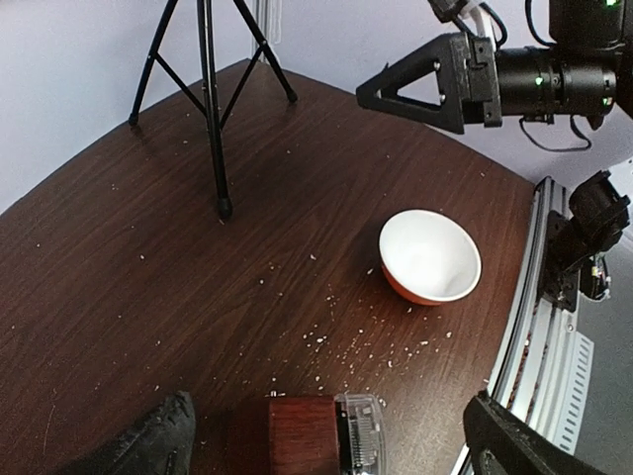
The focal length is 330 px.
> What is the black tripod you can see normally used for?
Holding up a camera or other equipment.
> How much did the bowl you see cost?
Can't tell from the photo.
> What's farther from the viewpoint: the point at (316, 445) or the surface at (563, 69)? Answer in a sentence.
I think the surface at (563, 69).
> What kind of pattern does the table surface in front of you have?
A dark wood grain.
